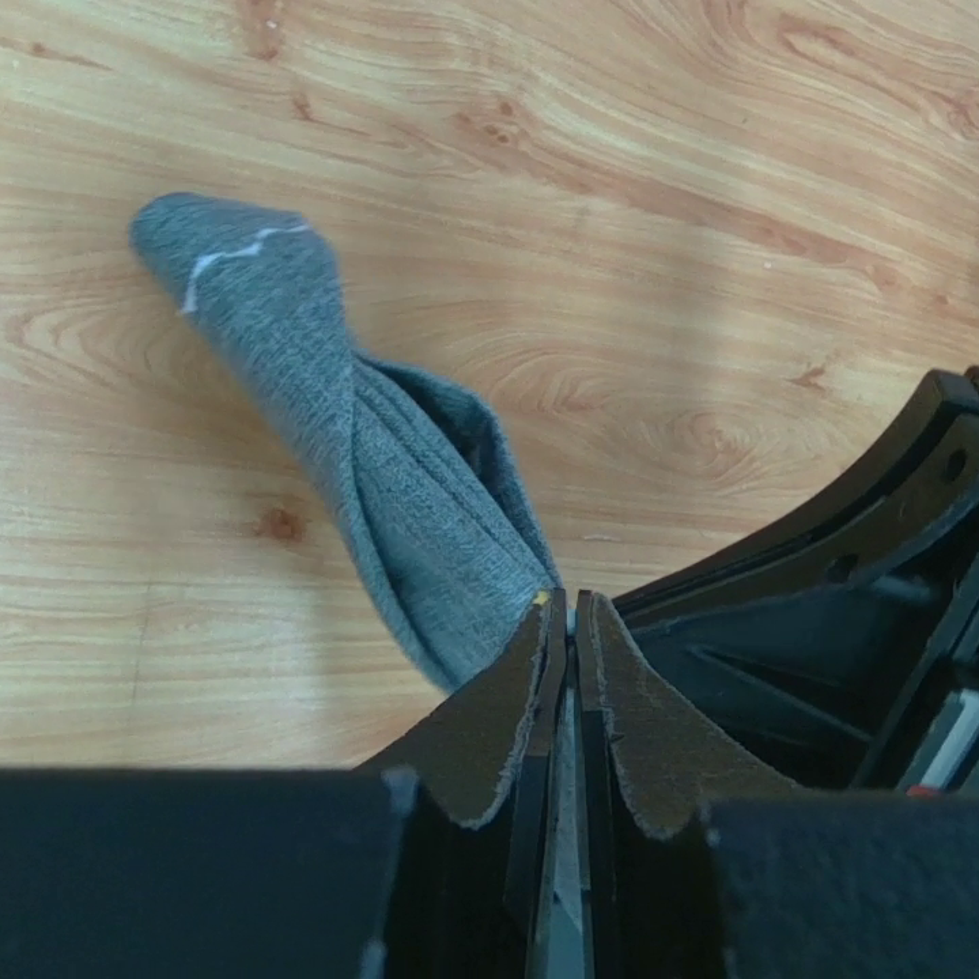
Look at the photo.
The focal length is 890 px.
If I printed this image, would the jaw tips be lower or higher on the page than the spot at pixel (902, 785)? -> Higher
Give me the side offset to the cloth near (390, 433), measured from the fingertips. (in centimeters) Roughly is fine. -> Left 5 centimeters
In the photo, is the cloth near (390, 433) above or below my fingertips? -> Above
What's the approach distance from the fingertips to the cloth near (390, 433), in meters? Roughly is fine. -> 0.09 meters
